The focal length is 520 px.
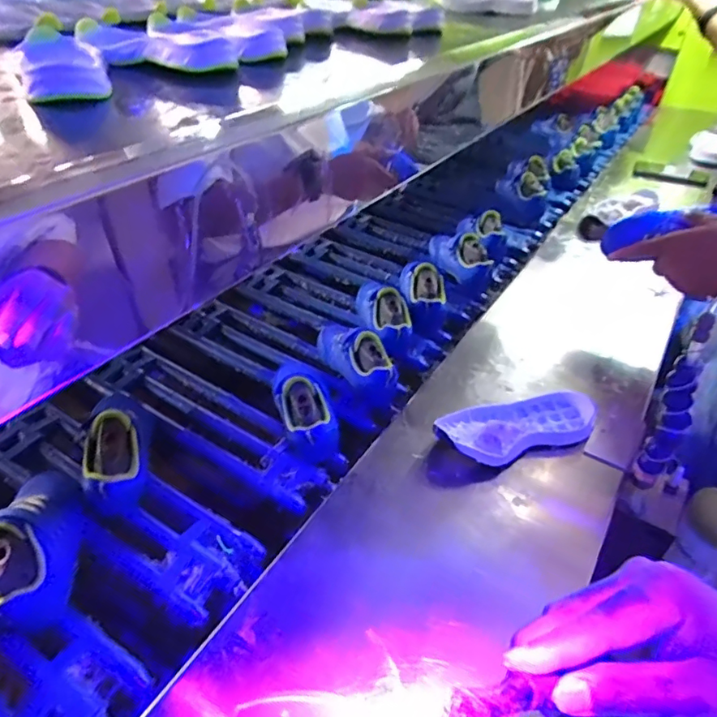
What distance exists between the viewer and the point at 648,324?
1.113 metres

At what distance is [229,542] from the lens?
0.516m

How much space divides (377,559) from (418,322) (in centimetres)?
38.7

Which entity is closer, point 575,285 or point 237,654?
point 237,654

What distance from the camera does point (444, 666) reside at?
0.407 meters

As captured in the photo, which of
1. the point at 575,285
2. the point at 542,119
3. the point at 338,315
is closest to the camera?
the point at 338,315

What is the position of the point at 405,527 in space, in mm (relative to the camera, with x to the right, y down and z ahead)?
(45, 162, 499)

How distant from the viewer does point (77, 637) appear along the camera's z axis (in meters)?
0.445

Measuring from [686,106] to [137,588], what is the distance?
1857 mm

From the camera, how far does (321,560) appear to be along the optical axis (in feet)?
1.549

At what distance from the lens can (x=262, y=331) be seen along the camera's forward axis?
0.779 m

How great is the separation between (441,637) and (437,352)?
39.3 cm

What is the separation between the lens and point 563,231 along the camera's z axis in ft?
3.148

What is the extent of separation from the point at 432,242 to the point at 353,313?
9.45 inches

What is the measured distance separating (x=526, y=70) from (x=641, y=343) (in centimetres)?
97.4

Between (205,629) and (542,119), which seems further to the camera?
(542,119)

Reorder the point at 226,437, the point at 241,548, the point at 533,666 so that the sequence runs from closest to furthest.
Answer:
the point at 533,666 < the point at 241,548 < the point at 226,437

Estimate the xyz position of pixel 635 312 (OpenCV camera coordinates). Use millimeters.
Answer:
(583, -97, 1097)

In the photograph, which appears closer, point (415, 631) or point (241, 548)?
point (415, 631)

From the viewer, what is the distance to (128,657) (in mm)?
433

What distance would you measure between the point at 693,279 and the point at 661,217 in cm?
9.9

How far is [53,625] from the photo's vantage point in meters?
0.445

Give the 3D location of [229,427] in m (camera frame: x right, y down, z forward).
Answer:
(-0.158, 0.085, 0.638)
